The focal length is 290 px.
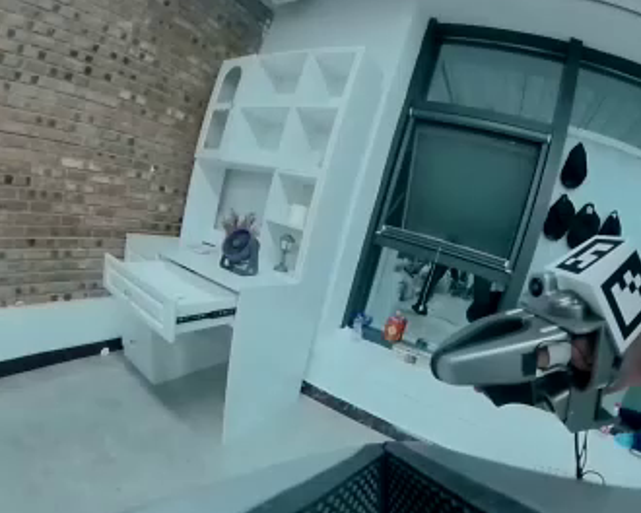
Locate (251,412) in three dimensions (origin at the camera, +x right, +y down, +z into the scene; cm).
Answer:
(-35.1, 73.5, 127.9)

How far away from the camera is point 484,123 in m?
1.46

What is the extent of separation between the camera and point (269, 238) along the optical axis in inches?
60.57

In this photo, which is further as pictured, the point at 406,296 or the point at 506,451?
the point at 406,296

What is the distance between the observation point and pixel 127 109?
148.0 centimetres

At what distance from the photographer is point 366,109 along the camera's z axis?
143.0cm

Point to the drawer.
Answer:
[175, 298]

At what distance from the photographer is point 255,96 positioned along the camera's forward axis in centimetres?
169.7

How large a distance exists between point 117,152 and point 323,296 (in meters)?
1.41

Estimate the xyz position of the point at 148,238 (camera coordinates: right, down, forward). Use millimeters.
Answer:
(-986, -126, 1623)

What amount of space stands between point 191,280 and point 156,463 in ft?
2.59

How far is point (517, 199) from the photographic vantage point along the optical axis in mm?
1445

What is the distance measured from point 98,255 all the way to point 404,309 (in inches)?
74.37

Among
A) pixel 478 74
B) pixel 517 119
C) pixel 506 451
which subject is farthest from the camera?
pixel 478 74

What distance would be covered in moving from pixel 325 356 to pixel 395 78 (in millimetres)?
1659

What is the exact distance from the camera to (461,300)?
161.8 cm

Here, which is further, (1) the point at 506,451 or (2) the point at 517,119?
(2) the point at 517,119

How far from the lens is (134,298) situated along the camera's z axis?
1002mm
